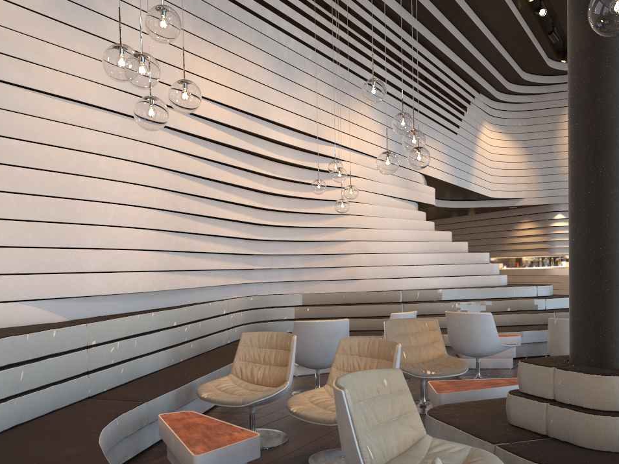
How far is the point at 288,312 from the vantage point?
7.75 meters

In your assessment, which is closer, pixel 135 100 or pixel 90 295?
pixel 90 295

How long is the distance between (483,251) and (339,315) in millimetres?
10207

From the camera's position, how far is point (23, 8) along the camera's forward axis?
13.2 feet

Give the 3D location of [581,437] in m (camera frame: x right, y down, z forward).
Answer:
(1.31, 0.99, 2.69)

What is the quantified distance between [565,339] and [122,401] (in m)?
3.73

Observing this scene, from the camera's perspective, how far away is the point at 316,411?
3442 mm

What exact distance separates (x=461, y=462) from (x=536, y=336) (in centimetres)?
550

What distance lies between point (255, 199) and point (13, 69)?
318 centimetres

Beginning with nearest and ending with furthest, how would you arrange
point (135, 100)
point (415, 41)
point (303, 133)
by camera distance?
point (135, 100), point (303, 133), point (415, 41)

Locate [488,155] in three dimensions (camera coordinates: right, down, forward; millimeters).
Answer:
(4333, -1822, 14179)

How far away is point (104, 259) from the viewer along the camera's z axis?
439cm

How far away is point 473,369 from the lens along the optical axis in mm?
6739

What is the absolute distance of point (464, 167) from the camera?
12480 mm

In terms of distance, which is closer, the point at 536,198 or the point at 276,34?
the point at 276,34

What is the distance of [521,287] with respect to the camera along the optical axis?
858 centimetres

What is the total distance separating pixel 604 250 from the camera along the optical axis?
114 inches

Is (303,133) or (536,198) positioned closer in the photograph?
(303,133)

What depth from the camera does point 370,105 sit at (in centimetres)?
862

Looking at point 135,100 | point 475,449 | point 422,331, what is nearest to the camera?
point 475,449

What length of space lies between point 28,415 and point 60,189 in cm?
162

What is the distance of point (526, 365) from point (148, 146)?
3.44 meters

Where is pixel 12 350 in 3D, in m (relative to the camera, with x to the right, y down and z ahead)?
(-1.70, 0.67, 3.18)
